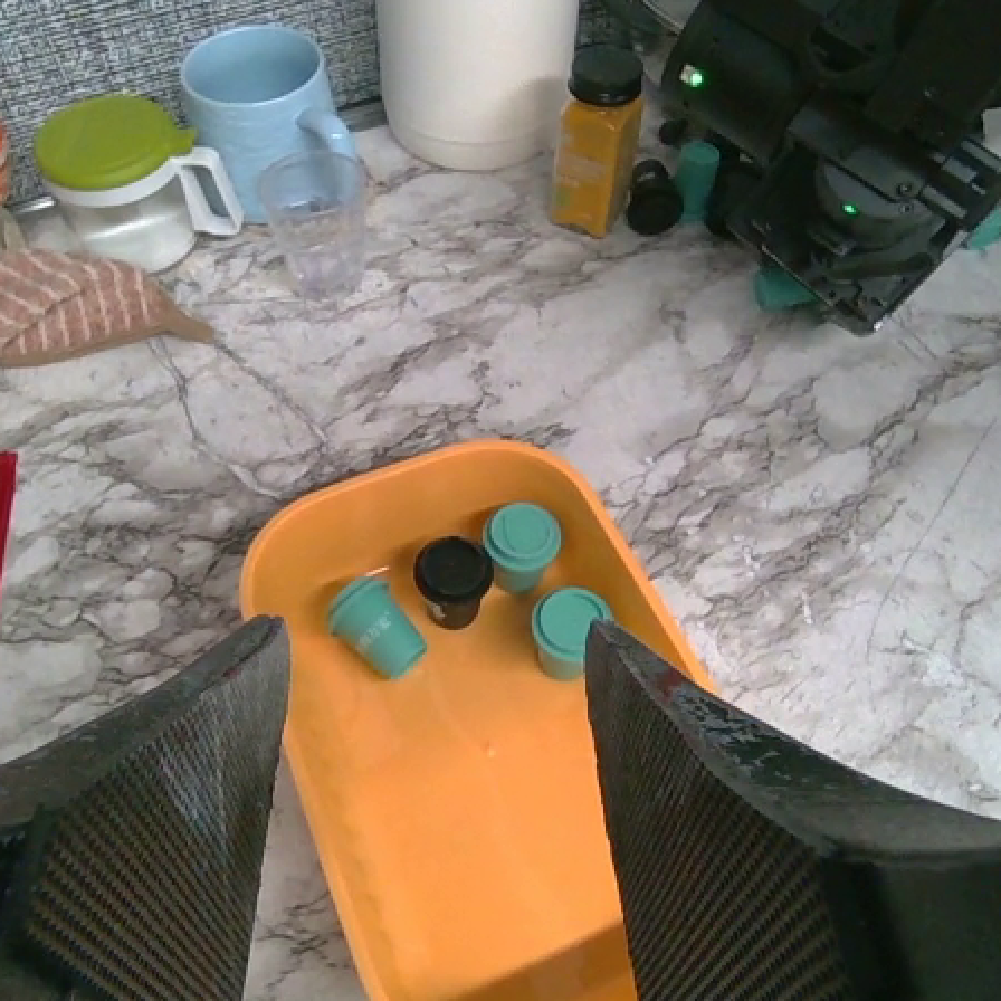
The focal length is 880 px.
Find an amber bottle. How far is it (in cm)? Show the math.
Location: (597, 137)
Edge pixels: (581, 231), (615, 44)
Size in the image = √((615 - 581)² + (231 - 44)²) = 190 px
True size ≈ 11.1 cm
Distance from the camera = focal length · true size / size in the image = 880 · 11.1 / 190 = 51.4 cm
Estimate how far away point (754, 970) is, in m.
0.066
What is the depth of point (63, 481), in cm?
48.3
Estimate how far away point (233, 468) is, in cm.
48.6
